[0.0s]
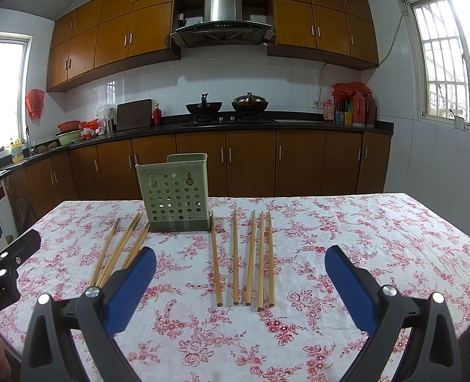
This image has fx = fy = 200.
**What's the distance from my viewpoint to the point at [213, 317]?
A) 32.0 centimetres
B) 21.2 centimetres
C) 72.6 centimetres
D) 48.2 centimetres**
B

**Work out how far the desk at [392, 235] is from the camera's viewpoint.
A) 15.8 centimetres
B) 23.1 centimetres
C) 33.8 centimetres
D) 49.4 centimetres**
C

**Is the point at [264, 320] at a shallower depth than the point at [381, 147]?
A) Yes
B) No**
A

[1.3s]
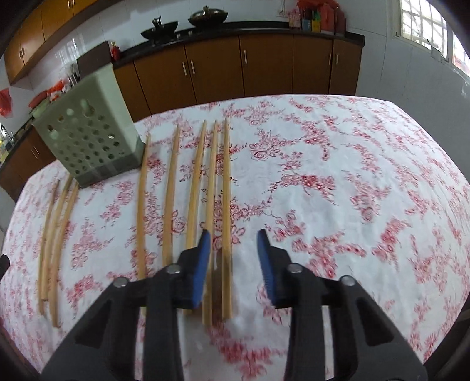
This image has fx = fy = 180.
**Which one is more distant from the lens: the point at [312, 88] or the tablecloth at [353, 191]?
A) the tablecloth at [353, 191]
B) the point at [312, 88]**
B

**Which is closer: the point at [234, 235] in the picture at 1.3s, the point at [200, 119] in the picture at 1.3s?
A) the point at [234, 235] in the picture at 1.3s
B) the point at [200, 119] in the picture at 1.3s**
A

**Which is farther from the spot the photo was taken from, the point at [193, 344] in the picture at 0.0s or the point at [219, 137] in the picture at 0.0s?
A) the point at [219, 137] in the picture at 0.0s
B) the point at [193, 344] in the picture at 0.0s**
A

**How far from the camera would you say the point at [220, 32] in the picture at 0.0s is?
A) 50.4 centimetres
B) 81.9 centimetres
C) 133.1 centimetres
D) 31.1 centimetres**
C

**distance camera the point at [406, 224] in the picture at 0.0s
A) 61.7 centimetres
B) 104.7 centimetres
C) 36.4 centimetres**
C

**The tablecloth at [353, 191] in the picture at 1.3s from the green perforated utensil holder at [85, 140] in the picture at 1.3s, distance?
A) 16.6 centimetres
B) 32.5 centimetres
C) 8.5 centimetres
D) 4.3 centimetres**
B

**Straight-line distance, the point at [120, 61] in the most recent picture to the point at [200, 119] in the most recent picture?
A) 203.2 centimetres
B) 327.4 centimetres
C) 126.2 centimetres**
C

